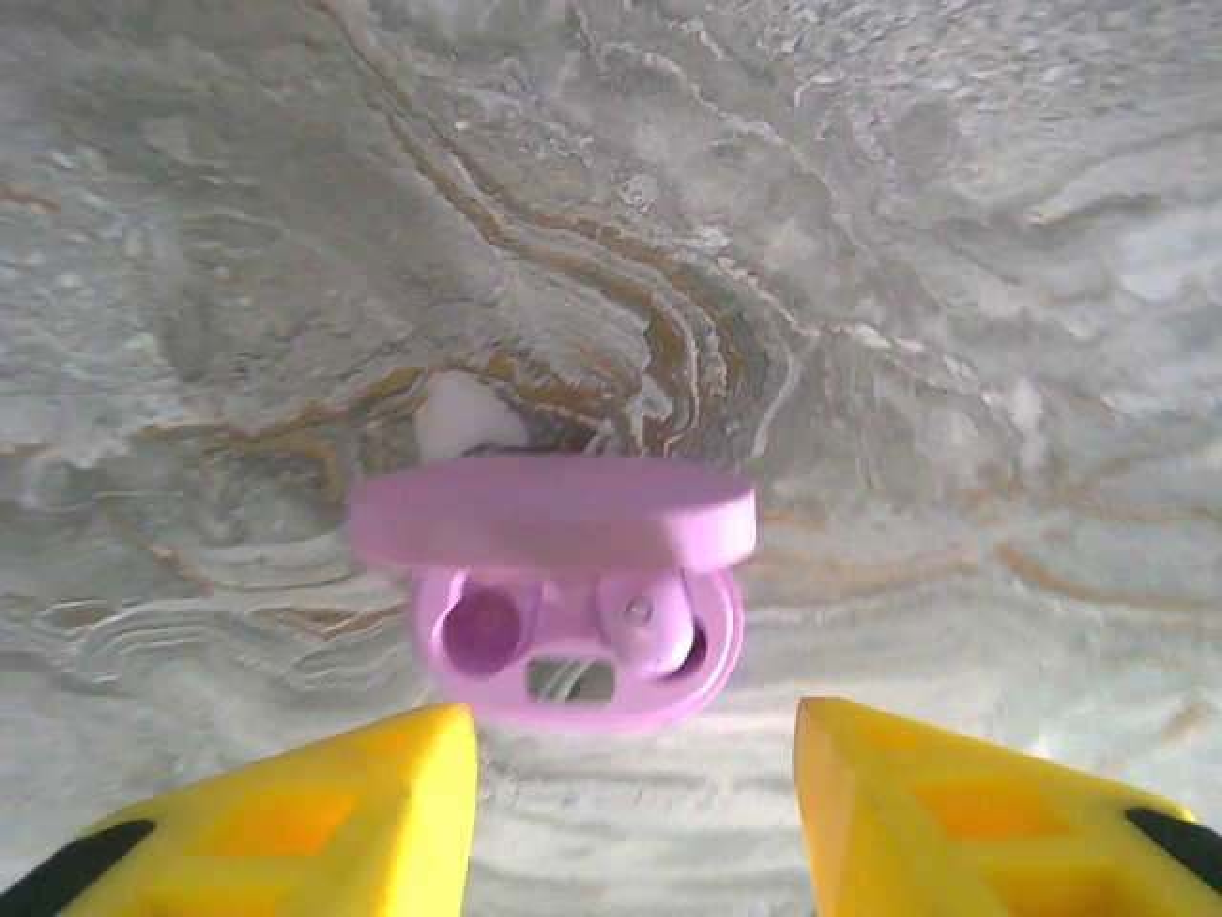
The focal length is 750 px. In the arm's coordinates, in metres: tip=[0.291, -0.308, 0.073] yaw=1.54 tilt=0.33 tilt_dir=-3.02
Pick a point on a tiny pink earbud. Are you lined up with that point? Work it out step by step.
Tiny pink earbud: at (640, 612)
Going straight down, the gripper lands at: (641, 643)
Gap right in the picture: about 0.000 m
Gap up in the picture: about 0.005 m
Picture right, in the arm's axes = (cos(yaw), sin(yaw)) = (cos(1.54), sin(1.54)) = (0.031, 1.000)
Picture up, in the arm's axes = (-sin(yaw), cos(yaw)) = (-1.000, 0.031)
Move = gap right * picture right + gap up * picture up = 0.000 * (0.031, 1.000) + 0.005 * (-1.000, 0.031) = (-0.005, 0.000) m
New position = tip + move = (0.291, -0.308) + (-0.005, 0.000) = (0.286, -0.308) m
Length of the move = sqrt((-0.005)^2 + 0.000^2) = 0.005 m
Lined up (within 0.02 m)? 0.005 < 0.02, so yes
